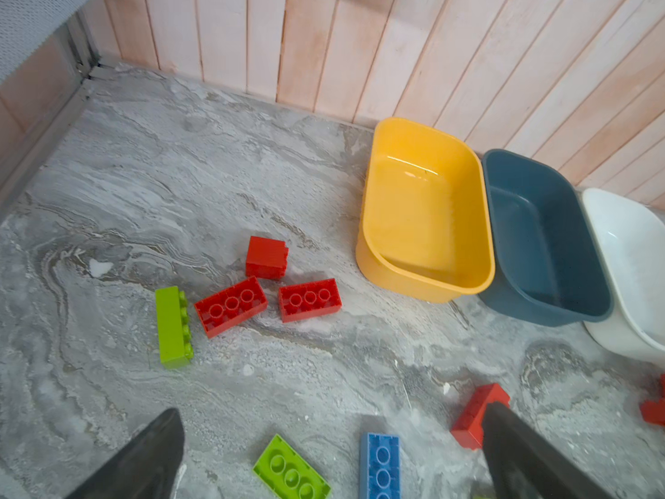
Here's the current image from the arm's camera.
The separation between the fingertips and the lime green lego at pixel (173, 326) measures 22.6 centimeters.
